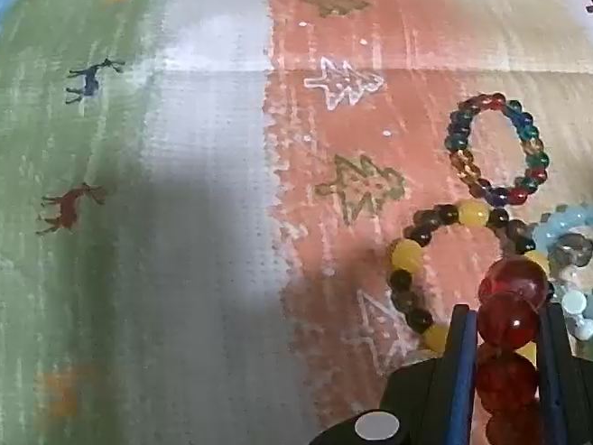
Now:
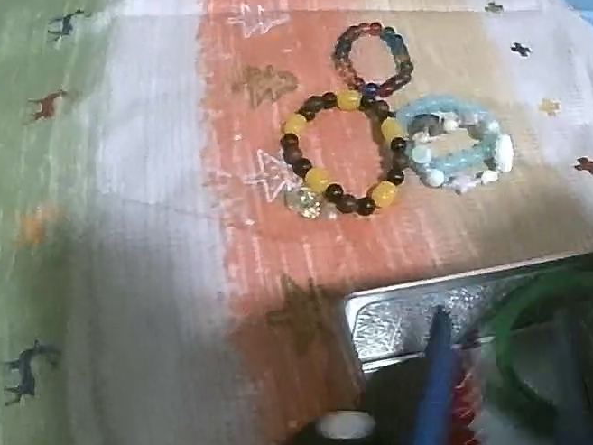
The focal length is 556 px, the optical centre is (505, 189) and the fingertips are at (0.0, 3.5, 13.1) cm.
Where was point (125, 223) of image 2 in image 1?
[187, 406]
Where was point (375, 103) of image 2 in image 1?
[508, 221]
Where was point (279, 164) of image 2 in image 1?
[388, 313]
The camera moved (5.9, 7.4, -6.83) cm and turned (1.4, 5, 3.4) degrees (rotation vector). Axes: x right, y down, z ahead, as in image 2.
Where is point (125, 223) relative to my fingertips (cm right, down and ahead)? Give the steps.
Match in image 1: (187, 406)
Lens distortion: too large to triangulate
Depth by eye ≈ 22.7 cm
Right of the camera ≈ -18.8 cm
Down from the camera ≈ 1.7 cm
Offset = (right, down, depth) − fingertips = (-18.8, 1.7, 22.7) − (0.0, 3.5, 13.1) = (-18.8, -1.8, 9.6) cm
Is that point where the fingertips would close? no
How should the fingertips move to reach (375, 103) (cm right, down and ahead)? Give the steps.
Match in image 1: (508, 221)
Lens distortion: small
With the camera's turn undone = (508, 221) rotated by (-1.4, -5, -3.4) degrees = (462, 236)
Shift in y = 236 − 103 = 133 px
Pixels from centre = 236 − 189 = 47 px
Depth = (focal length × move down − pixels from centre × move ahead) / shift = (556 × 7.4 − 47 × (-6.83)) / 133 = (4114.4 − (-321.01)) / 133 = 4435.41 / 133 = 33.3 cm
Right of the camera ≈ -8.0 cm
Down from the camera ≈ -5.3 cm
Offset = (right, down, depth) − fingertips = (-8.0, -5.3, 33.3) − (0.0, 3.5, 13.1) = (-8.0, -8.8, 20.2) cm
Is that point where the fingertips would close? no
